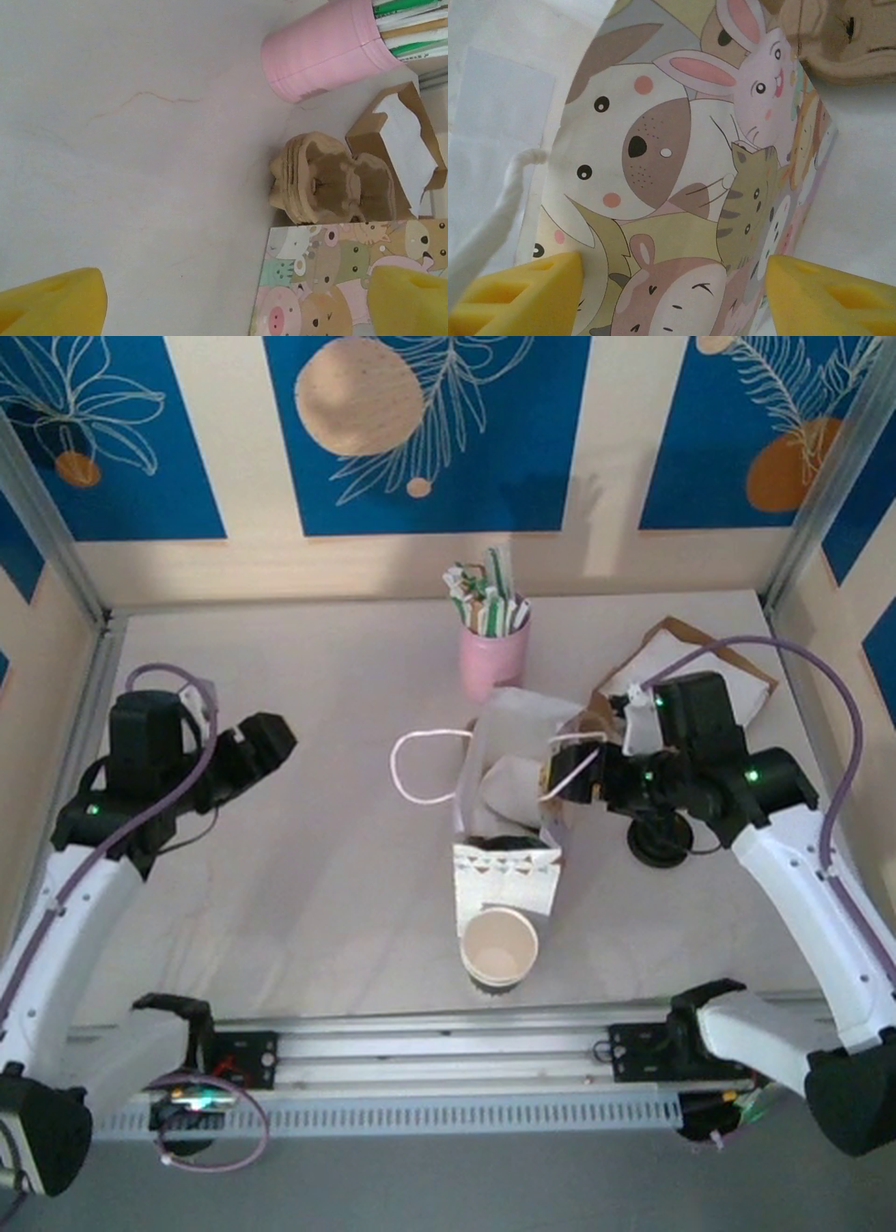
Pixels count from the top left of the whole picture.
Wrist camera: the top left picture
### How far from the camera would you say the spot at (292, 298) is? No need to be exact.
Approx. 0.37 m

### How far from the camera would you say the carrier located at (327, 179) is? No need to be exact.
Approx. 0.44 m

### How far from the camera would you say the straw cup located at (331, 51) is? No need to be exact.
Approx. 0.40 m

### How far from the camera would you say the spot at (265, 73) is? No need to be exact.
Approx. 0.47 m

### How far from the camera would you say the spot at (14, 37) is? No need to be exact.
Approx. 0.28 m

